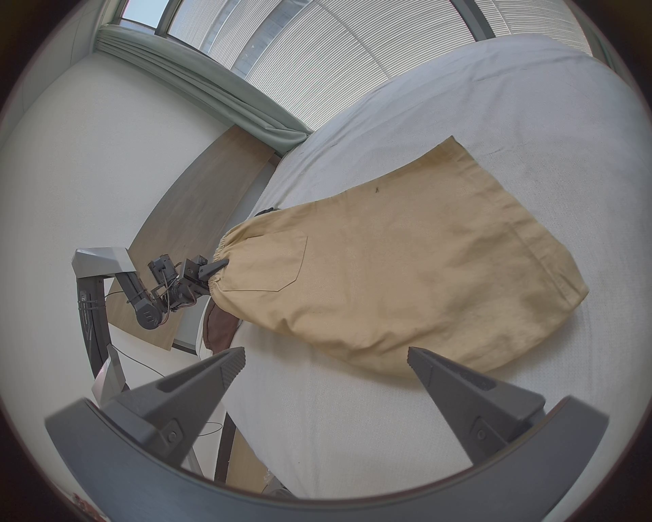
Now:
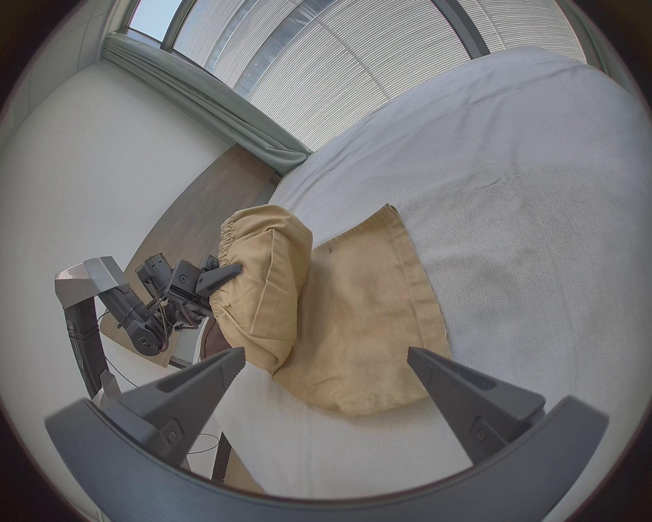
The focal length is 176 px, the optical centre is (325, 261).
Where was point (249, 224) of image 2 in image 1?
moved
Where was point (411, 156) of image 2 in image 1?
[415, 128]
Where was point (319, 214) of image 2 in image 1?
[321, 187]
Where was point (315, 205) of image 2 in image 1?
[318, 179]
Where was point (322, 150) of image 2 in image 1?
[323, 128]
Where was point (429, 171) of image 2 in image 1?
[433, 141]
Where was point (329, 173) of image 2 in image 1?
[331, 149]
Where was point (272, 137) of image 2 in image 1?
[271, 116]
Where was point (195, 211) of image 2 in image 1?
[195, 193]
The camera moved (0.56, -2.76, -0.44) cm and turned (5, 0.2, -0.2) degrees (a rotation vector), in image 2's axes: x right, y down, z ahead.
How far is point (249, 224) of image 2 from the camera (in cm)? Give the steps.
Match in image 1: it moved, so can't triangulate
Estimated depth ≈ 20.1 cm
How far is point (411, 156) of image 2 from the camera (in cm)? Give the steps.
Match in image 1: (415, 128)
Lens distortion: too large to triangulate
Estimated depth ≈ 30.5 cm
